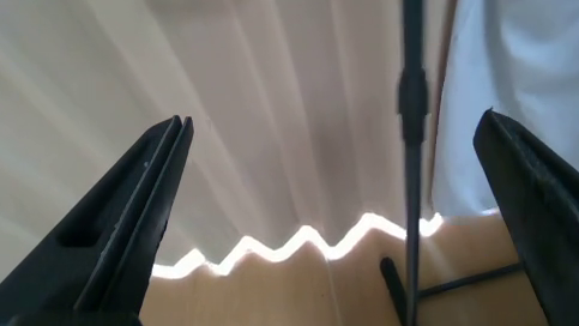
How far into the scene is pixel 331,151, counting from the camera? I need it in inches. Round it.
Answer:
approximately 29 in
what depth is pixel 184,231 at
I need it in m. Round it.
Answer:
approximately 0.90 m
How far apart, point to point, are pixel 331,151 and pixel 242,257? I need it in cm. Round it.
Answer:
approximately 44 cm
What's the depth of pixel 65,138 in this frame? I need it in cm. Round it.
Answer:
approximately 63 cm
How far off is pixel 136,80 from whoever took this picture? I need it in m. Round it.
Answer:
approximately 0.55 m
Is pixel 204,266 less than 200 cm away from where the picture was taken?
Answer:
yes
